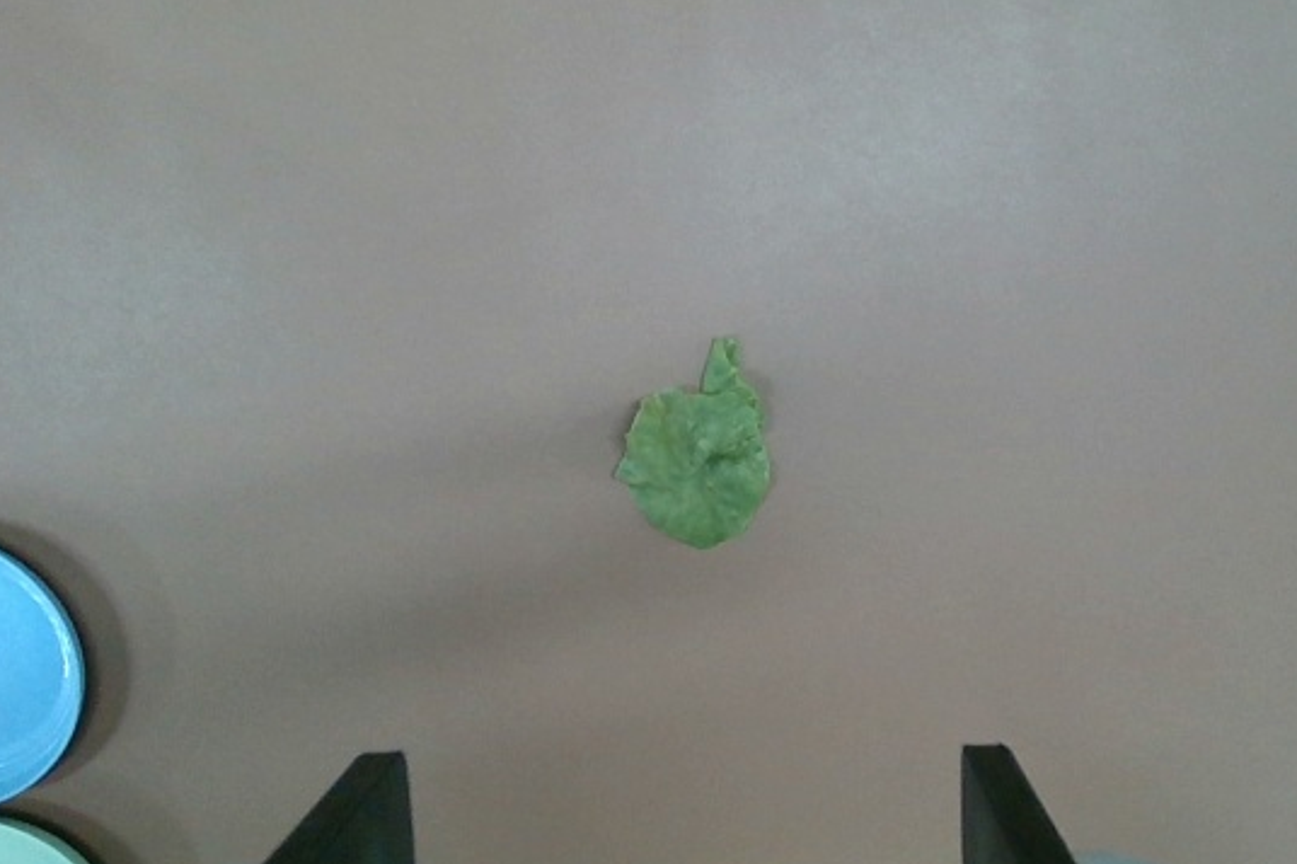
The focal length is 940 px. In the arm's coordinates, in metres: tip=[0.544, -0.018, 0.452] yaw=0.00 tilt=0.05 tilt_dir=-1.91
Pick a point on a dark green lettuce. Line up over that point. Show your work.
Dark green lettuce: at (700, 465)
Where the gripper would land: (738, 402)
Offset right in the picture ≈ -0.025 m
Offset up in the picture ≈ -0.041 m
Picture right, in the arm's axes = (cos(yaw), sin(yaw)) = (cos(0.00), sin(0.00)) = (1.000, 0.000)
Picture up, in the arm's axes = (-sin(yaw), cos(yaw)) = (0.000, 1.000)
Move = offset right * picture right + offset up * picture up = -0.025 * (1.000, 0.000) + (-0.041) * (0.000, 1.000) = (-0.025, -0.041) m
Target = tip + move = (0.544, -0.018) + (-0.025, -0.041) = (0.519, -0.059) m
Length of the move = sqrt((-0.025)^2 + (-0.041)^2) = 0.048 m
Already lined up (within 0.02 m)? 0.048 >= 0.02, so no
